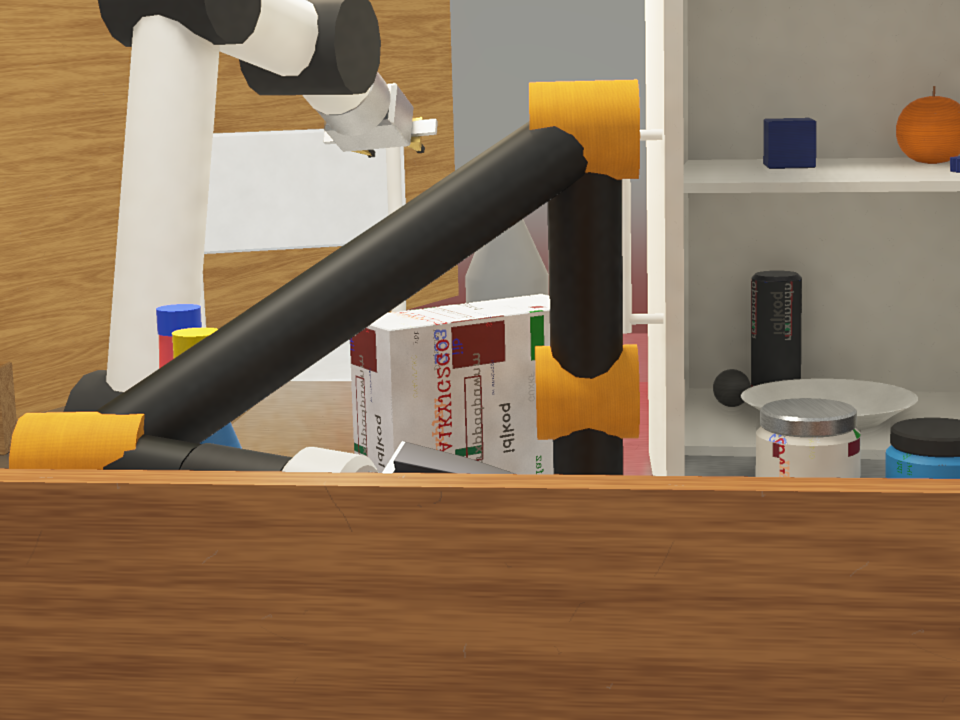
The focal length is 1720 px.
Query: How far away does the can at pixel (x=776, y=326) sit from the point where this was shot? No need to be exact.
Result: 1.8 meters
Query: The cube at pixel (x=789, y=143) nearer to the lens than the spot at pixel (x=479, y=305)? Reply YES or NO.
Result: NO
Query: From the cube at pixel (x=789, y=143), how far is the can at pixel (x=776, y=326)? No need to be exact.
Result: 0.2 meters
